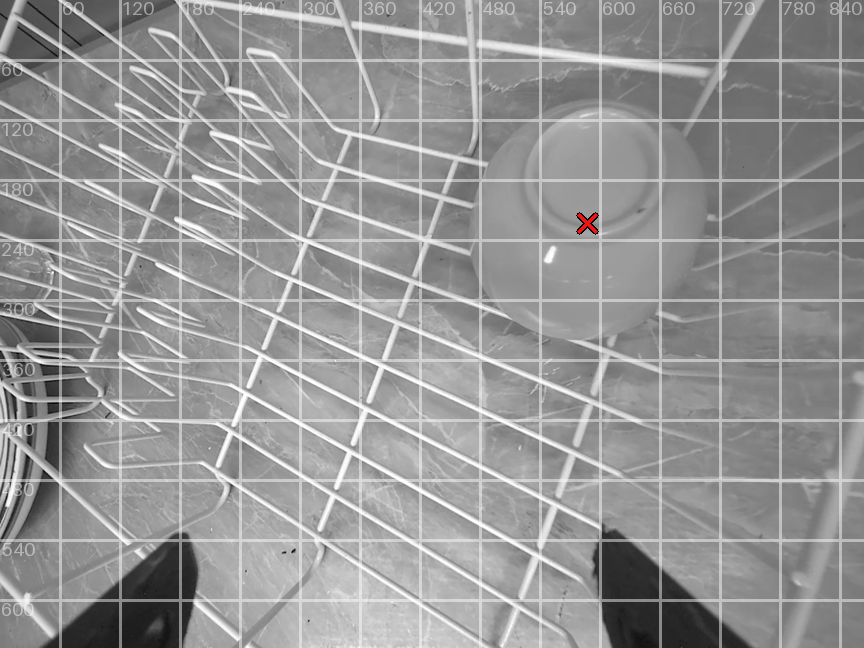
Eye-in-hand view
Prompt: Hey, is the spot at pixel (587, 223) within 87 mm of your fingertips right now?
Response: No

